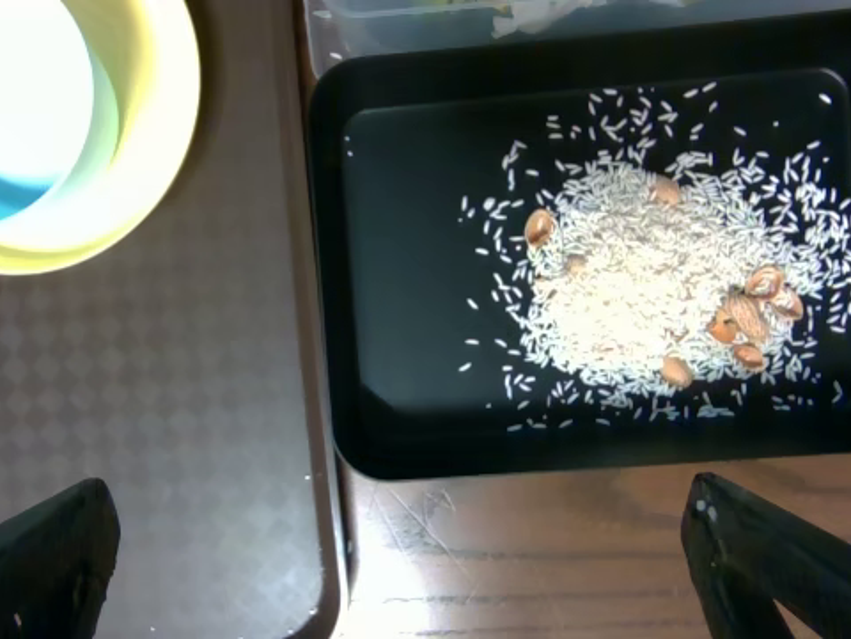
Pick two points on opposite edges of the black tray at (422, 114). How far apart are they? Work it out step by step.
True size ~ 19.2 cm
Edge pixels: (624, 36), (651, 462)
Apparent size = sqrt((651 - 624)**2 + (462 - 36)**2) = 427 px
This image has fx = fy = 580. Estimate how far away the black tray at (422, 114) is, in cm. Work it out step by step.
Distance = focal length * true size / apparent size = 580 * 19.2 / 427 = 26.1 cm
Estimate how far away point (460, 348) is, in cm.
29.0
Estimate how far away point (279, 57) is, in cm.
29.0
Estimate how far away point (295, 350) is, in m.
0.295
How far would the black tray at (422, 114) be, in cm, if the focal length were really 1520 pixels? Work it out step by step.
Distance = focal length * true size / apparent size = 1520 * 19.2 / 427 = 68.3 cm
